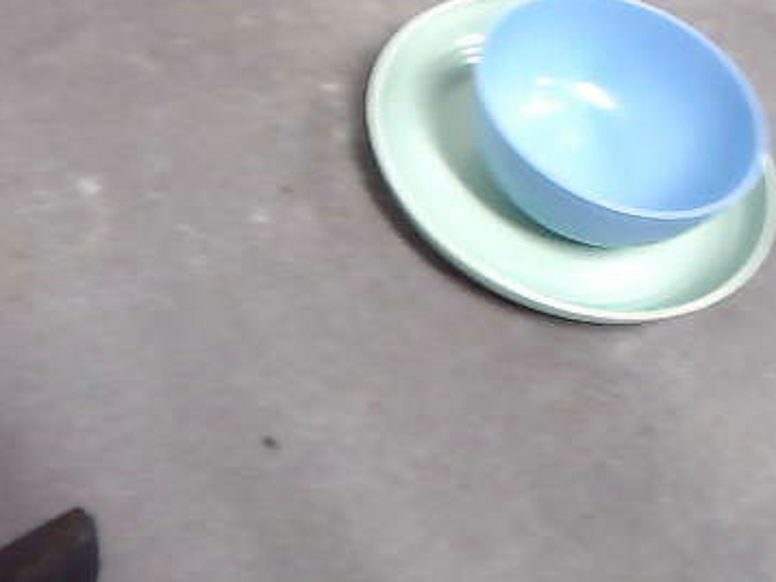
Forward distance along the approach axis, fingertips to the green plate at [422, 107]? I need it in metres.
Approximately 0.371 metres
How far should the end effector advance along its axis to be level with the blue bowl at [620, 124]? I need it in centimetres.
Approximately 39.1 centimetres
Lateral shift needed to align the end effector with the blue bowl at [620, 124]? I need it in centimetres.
Right by 7.7 centimetres
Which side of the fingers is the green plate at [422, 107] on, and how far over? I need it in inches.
Left by 0.9 inches
